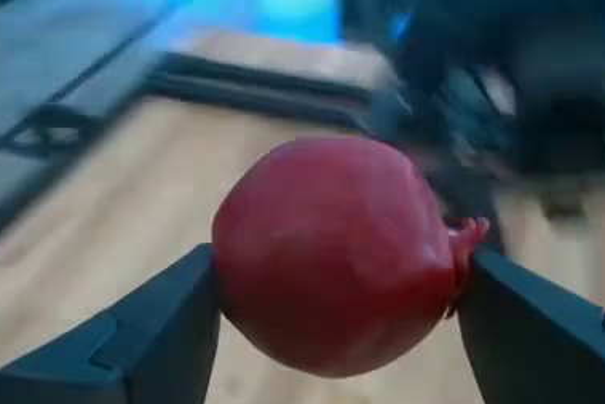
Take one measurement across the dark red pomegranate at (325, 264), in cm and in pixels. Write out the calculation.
Real size ≈ 4.5 cm
Edges: (255, 346), (413, 165)
Size in the image = √((413 - 255)² + (346 - 165)²) = 240 px
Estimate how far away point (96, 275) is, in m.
0.474
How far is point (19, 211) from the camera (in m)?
0.549
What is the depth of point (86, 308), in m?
0.447
